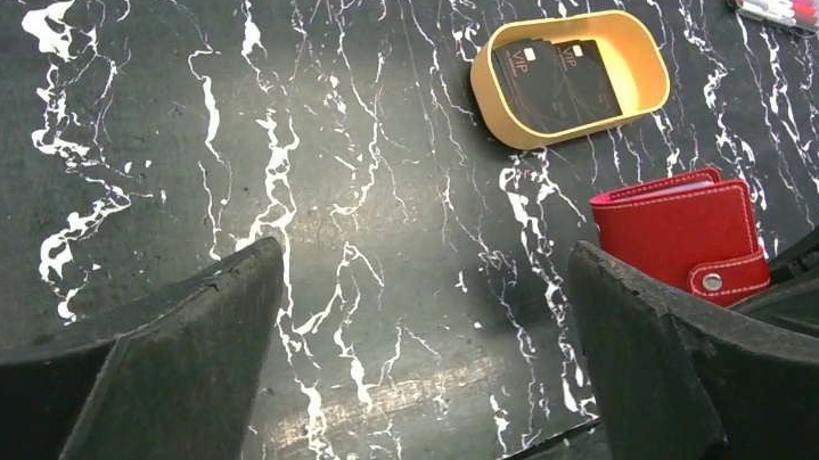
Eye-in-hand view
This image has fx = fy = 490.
Projected onto the approach axis, the distance from the fingertips to the card holder near 677,223 comes to 7 centimeters.
The lateral correction needed for the card holder near 677,223 is to the right.
From the hand's current position, the gold tray near 613,27 is to the right.
